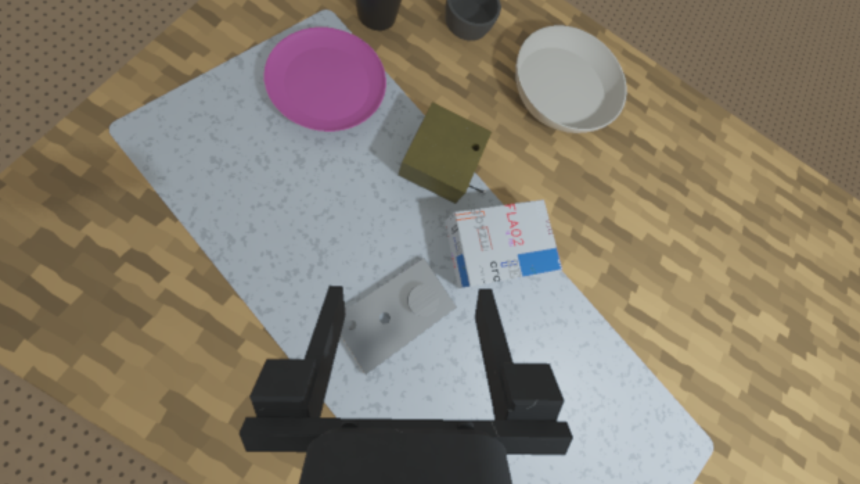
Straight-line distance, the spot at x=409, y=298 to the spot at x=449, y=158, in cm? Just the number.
14.8
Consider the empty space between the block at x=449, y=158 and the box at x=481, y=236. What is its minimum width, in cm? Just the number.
1.8
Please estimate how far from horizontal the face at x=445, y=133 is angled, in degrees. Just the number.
0
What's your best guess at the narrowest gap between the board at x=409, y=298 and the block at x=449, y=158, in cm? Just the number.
7.3
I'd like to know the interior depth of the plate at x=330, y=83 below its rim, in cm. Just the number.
1.0
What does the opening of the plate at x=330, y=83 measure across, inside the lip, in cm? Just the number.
12.9
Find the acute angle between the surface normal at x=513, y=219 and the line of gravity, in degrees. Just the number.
0
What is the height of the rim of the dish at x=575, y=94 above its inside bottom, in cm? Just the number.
2.4
